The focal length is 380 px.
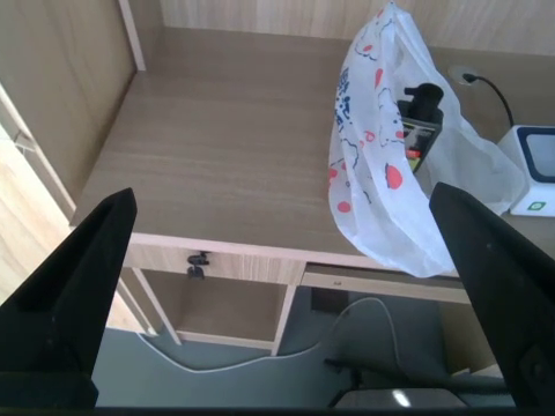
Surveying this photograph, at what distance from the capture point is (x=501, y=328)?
99 millimetres

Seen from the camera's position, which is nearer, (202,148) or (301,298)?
(202,148)

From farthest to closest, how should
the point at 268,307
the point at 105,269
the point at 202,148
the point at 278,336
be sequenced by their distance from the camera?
the point at 268,307 → the point at 278,336 → the point at 202,148 → the point at 105,269

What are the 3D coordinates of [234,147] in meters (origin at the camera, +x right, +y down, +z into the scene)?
(-0.064, -0.087, 0.556)

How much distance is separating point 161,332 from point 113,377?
163mm

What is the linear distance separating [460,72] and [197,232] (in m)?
0.538

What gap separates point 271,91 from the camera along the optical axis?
2.079ft

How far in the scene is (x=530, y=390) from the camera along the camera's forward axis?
90 mm

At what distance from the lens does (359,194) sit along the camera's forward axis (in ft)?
1.499

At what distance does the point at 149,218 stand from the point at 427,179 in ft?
1.233

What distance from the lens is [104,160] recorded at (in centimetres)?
52.4

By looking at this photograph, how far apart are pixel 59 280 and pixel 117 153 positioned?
19.27 inches

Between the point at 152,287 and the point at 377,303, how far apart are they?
71.9 cm

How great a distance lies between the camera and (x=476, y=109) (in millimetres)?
644

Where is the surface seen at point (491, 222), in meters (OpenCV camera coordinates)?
(0.056, 0.004, 0.107)

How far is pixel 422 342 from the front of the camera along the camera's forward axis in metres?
1.105

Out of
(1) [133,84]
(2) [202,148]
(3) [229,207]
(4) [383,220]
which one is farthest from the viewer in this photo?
(1) [133,84]

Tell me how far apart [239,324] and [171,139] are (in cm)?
58.5

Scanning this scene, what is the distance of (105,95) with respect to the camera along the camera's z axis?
1.830 ft

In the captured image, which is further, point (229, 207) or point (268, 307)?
point (268, 307)

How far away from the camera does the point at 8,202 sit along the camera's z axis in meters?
0.503

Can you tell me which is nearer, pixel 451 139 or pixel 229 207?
pixel 229 207

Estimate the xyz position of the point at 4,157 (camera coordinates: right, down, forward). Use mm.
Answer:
(-316, -58, 420)
